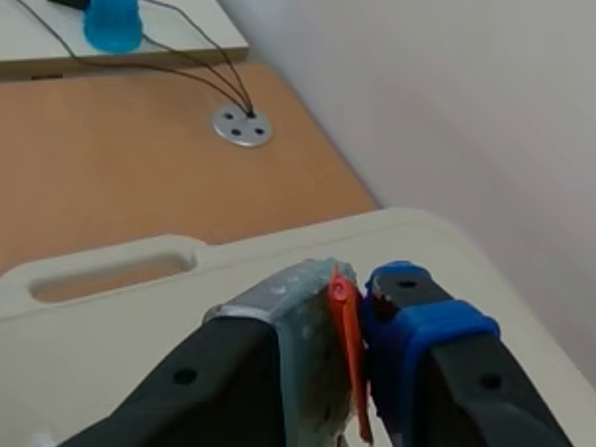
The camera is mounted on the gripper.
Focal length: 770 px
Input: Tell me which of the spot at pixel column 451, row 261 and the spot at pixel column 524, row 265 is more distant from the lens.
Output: the spot at pixel column 524, row 265
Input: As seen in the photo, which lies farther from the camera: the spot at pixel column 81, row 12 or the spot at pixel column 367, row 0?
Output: the spot at pixel column 81, row 12
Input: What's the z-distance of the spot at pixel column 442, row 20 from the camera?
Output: ~78.9 cm
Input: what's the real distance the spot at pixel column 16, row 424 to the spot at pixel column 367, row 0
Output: ~62.8 cm
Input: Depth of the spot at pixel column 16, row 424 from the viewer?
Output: ~42.2 cm
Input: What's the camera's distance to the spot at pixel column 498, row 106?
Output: ~74.5 cm
